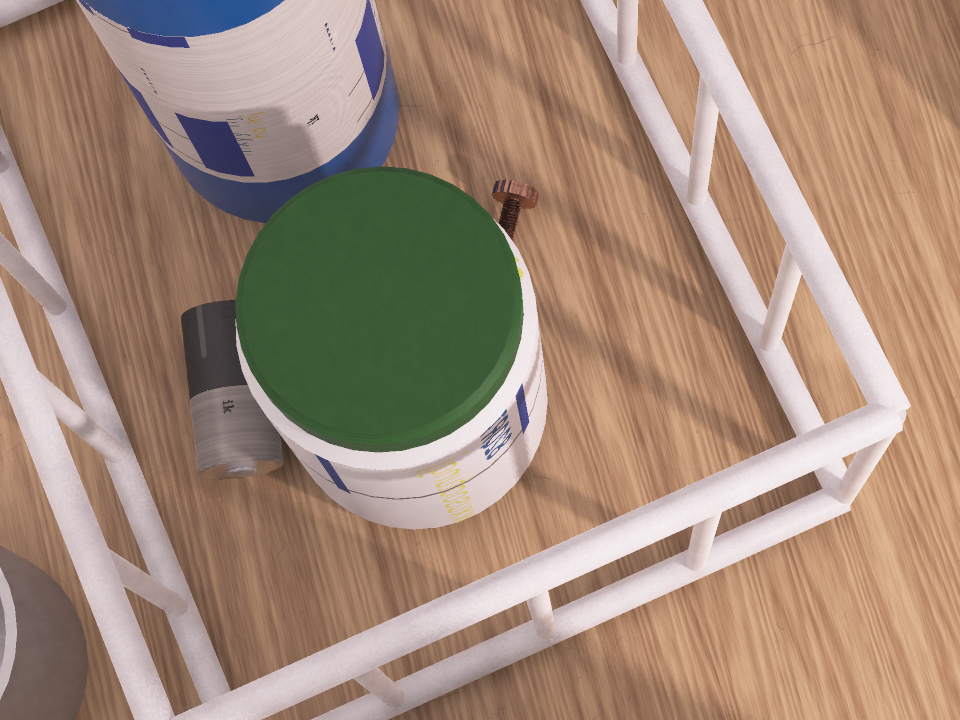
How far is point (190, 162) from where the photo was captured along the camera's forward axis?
24.29 inches

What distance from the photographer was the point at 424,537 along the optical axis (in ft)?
2.06

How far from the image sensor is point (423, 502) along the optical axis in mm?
581

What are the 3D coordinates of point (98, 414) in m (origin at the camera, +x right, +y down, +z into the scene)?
(-0.117, 0.017, 0.633)

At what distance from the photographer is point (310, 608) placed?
2.050 ft

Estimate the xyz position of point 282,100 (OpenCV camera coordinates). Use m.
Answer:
(-0.054, -0.071, 0.561)

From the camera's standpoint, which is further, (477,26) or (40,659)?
(477,26)

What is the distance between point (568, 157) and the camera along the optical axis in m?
0.66

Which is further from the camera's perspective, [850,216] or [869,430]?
[850,216]

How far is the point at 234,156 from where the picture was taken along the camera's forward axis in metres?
0.59

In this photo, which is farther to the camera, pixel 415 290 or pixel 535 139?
pixel 535 139

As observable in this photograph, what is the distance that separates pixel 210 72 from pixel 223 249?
12.9cm

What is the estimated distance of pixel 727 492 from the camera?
0.50 m

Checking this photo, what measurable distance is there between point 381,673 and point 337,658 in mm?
51

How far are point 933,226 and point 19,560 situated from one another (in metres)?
0.30

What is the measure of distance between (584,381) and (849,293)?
14.0 centimetres

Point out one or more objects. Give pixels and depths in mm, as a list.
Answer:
- jar (395, 345): 520 mm

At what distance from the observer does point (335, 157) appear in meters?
0.62
